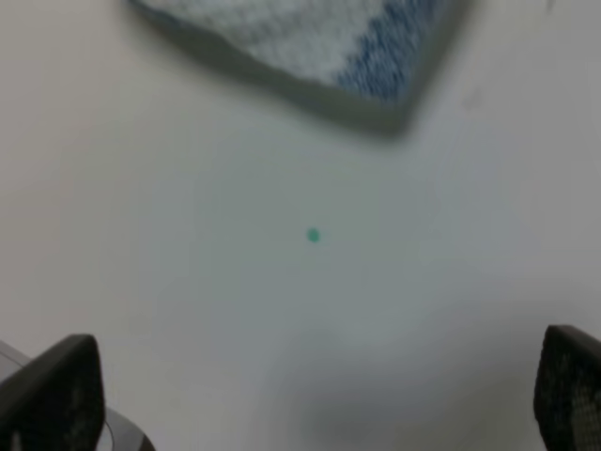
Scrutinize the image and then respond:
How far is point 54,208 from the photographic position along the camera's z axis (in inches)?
11.61

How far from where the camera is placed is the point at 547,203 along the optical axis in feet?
1.031

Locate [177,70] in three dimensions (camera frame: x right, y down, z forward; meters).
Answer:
(-0.061, -0.076, 0.280)

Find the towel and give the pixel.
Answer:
(310, 38)

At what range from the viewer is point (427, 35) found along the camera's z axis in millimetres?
284

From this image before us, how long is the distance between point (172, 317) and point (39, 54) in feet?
0.485

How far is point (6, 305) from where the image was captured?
1.010 feet

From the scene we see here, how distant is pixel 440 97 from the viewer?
293mm

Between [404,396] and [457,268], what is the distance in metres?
0.085

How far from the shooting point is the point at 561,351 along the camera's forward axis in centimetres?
10.3

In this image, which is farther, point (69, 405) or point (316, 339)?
point (316, 339)

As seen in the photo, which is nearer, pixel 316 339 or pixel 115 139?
pixel 115 139

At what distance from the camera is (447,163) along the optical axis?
30.4 centimetres

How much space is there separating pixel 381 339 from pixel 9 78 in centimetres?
23.6

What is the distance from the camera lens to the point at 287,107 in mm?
289

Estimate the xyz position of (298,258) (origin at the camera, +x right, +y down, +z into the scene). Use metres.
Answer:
(-0.002, 0.017, 0.312)

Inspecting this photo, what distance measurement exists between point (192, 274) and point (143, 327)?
0.136ft
